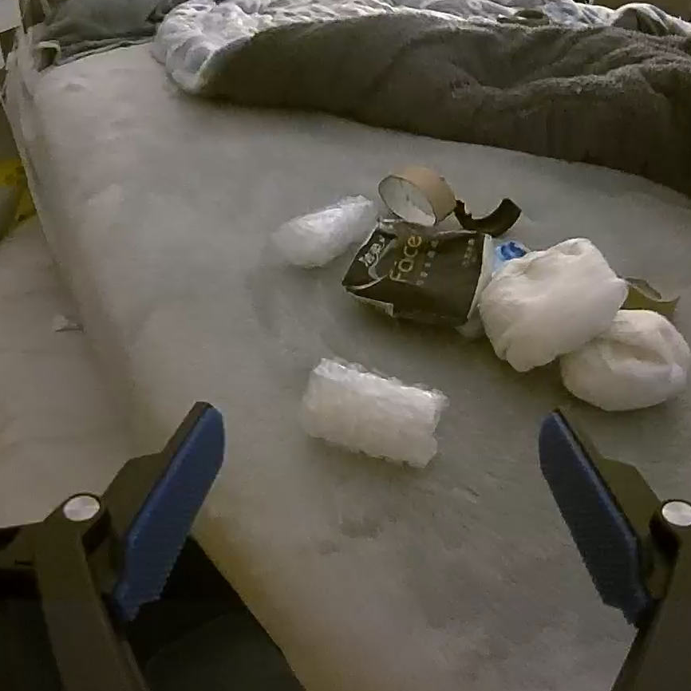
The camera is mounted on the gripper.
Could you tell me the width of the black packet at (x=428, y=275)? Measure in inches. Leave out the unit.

2.9

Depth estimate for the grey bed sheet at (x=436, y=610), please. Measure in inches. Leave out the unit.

6.4

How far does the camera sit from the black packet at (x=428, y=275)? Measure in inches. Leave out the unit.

10.3

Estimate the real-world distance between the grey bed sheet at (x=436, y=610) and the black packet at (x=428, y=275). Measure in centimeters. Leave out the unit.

16.6

